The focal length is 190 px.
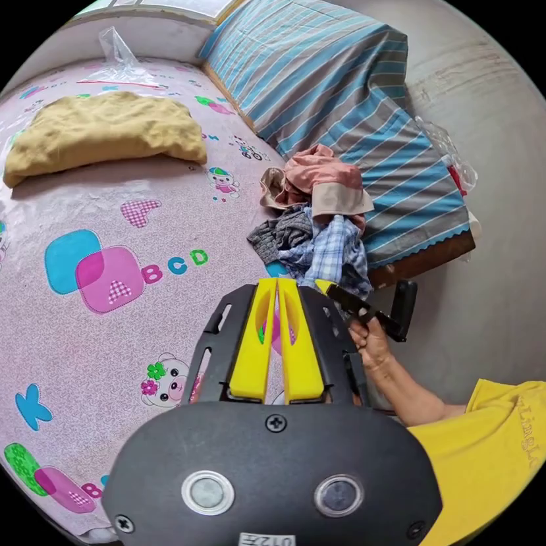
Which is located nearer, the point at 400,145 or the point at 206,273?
the point at 206,273

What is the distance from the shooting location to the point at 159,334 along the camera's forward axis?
0.297 meters

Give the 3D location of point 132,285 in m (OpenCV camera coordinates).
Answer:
(-0.271, 0.021, 0.297)

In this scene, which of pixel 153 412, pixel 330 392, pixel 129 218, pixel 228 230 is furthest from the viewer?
pixel 228 230

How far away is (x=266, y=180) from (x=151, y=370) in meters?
0.674

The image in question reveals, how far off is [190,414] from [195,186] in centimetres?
57.9

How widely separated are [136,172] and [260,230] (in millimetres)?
405

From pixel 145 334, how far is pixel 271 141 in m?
1.106

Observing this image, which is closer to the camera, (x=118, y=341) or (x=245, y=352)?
(x=245, y=352)

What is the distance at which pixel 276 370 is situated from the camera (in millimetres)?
418

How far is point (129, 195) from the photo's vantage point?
0.350 meters

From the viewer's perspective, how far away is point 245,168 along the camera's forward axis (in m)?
0.688

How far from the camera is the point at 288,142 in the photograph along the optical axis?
0.890m

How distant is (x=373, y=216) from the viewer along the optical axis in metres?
0.800

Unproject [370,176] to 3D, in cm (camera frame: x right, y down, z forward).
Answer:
(46.1, -46.4, 74.7)

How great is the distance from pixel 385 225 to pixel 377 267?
221 millimetres

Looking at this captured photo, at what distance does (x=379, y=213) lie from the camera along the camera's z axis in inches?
30.96

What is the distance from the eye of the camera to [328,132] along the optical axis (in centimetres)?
75.6

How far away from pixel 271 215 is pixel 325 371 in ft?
2.132

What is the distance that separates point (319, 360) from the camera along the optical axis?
0.071 metres

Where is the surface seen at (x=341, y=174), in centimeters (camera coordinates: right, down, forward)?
(23.8, -34.3, 57.4)

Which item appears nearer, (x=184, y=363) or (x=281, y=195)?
(x=184, y=363)

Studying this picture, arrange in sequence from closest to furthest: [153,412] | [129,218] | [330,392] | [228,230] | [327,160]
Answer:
[330,392] < [153,412] < [129,218] < [228,230] < [327,160]
